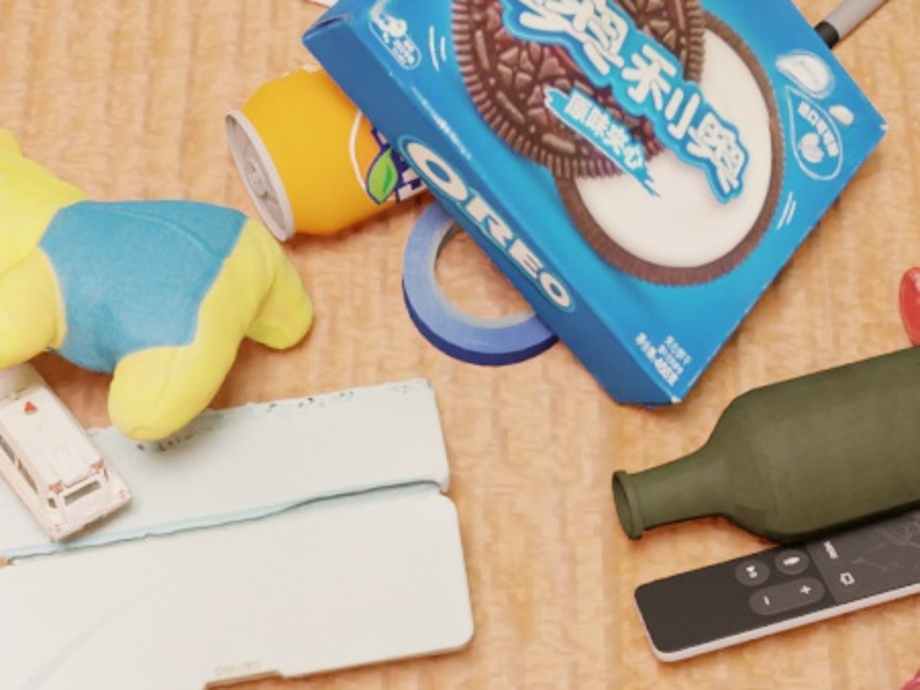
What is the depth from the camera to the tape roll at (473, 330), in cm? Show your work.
Edges: (418, 215), (540, 354)
Physical span parallel to the image plane ≈ 9.0 cm
Span in the image = √((540 - 418)² + (354 - 215)²) = 185 px
Focal length ≈ 1870 px
Depth = focal length · physical span / span in the image = 1870 · 9.0 / 185 = 91.0 cm
